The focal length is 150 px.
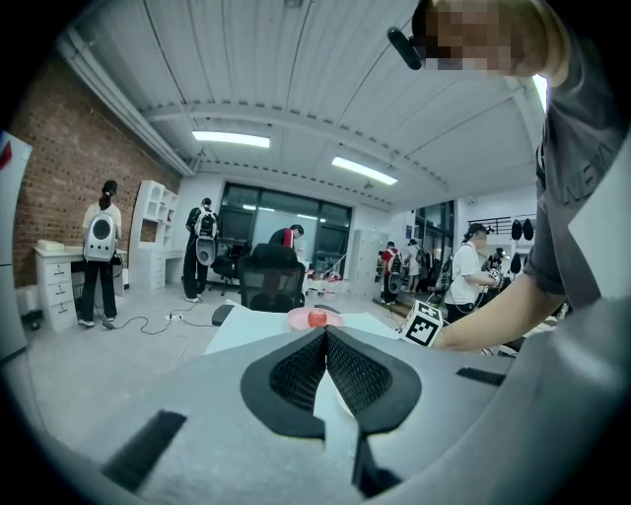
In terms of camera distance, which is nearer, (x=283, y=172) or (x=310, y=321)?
(x=310, y=321)

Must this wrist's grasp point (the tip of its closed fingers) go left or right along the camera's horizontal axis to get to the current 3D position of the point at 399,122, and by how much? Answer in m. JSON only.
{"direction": "right", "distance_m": 1.021}

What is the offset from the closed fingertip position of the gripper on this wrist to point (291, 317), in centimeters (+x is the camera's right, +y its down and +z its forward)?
(-14.0, 22.3, 49.4)

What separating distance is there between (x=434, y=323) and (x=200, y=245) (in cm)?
279.1

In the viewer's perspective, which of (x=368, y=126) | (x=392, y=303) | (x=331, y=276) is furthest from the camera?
(x=331, y=276)

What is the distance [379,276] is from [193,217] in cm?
432.8

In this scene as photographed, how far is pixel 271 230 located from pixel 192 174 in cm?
240.7

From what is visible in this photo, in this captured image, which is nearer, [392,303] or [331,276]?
[392,303]

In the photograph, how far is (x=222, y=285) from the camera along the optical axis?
311.3cm

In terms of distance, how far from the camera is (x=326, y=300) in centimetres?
336.5

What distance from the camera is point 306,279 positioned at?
3476mm

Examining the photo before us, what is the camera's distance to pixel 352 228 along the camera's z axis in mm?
4234

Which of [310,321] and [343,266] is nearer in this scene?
[310,321]

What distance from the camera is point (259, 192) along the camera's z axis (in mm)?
3632

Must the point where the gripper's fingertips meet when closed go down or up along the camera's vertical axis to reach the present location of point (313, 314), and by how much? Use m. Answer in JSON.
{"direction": "down", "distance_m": 0.188}

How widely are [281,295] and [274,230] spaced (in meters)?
3.025

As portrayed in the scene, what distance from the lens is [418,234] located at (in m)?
4.873

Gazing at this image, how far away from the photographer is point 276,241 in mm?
2251

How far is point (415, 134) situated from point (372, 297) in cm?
366.0

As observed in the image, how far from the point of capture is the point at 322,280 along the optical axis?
144.74 inches

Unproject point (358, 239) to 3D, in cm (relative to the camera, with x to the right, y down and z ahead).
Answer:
(92.9, -34.8, 375.4)

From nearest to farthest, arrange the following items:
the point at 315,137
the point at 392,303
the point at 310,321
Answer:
the point at 310,321 → the point at 315,137 → the point at 392,303

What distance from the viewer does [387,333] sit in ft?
1.894

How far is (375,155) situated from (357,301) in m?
3.186

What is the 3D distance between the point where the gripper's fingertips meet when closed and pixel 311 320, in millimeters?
492

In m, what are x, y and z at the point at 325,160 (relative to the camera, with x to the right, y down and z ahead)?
(0.075, -1.855, 2.711)

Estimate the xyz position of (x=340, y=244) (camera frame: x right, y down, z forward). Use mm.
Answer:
(546, -254, 4361)
